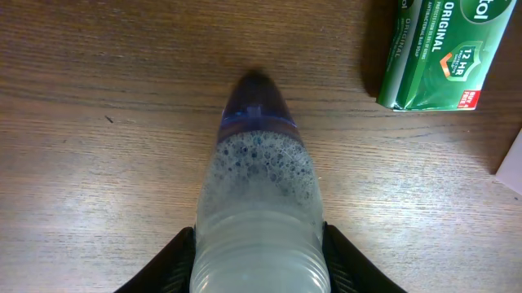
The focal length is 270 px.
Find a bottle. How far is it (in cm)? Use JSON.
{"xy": [259, 163], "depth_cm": 8.6}
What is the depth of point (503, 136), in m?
0.195
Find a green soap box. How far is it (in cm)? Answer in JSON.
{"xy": [440, 52], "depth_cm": 14.1}
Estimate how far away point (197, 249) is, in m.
0.080
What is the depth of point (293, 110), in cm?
18.2
